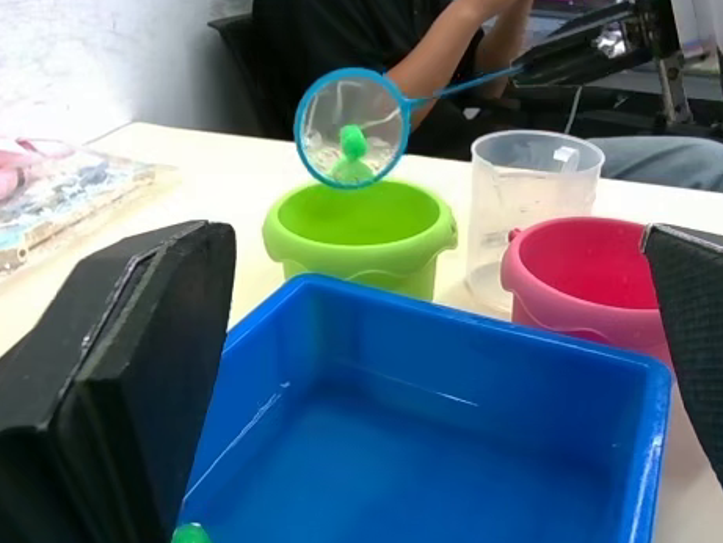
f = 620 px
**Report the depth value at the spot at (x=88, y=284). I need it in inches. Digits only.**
2.7

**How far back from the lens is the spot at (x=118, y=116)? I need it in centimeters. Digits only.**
82.1

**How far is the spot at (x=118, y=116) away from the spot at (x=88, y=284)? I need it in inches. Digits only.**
32.7

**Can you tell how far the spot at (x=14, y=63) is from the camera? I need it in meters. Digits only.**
0.671

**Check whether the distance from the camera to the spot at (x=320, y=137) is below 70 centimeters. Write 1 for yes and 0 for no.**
1

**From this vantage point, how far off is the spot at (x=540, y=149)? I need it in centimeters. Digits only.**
34.6

